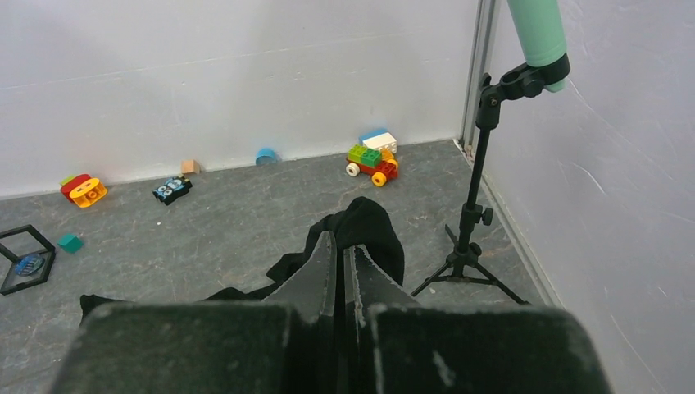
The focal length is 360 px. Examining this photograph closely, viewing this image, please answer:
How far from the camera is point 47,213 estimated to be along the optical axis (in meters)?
0.762

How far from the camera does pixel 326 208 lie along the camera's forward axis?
0.679 m

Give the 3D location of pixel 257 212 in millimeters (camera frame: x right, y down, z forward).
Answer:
(-171, 27, 689)

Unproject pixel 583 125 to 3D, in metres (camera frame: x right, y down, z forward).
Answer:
(0.293, -0.090, 0.433)

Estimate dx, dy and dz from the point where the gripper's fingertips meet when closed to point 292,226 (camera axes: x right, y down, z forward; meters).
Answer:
(-0.097, 0.036, 0.503)

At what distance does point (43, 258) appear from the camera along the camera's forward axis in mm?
647

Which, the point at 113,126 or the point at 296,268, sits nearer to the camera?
the point at 296,268

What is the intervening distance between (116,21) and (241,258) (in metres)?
0.470

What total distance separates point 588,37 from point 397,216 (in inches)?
14.68

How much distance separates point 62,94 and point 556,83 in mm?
845

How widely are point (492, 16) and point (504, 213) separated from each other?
0.350 m

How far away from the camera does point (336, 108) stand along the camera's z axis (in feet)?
2.484

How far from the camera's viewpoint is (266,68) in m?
0.690

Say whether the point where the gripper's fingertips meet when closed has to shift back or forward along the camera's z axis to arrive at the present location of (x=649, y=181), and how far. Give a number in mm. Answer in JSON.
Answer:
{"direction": "forward", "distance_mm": 197}

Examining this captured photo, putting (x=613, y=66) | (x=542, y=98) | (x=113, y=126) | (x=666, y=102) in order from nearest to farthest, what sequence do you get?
(x=666, y=102) < (x=613, y=66) < (x=542, y=98) < (x=113, y=126)

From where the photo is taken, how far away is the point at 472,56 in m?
0.698

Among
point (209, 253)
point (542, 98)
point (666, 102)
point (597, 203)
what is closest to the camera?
point (666, 102)

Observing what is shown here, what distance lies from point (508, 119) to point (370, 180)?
0.910 feet

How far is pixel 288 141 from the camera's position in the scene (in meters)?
0.805

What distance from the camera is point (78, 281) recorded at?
24.12 inches

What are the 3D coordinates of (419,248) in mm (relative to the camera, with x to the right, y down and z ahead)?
(121, 83, 586)

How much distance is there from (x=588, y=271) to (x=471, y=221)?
6.75 inches

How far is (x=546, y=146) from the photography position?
20.38 inches

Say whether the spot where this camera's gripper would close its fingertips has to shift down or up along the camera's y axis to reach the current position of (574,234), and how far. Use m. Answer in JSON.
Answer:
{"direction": "down", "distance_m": 0.032}

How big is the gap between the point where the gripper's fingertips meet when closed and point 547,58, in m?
0.261

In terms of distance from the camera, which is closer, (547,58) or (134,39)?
(547,58)
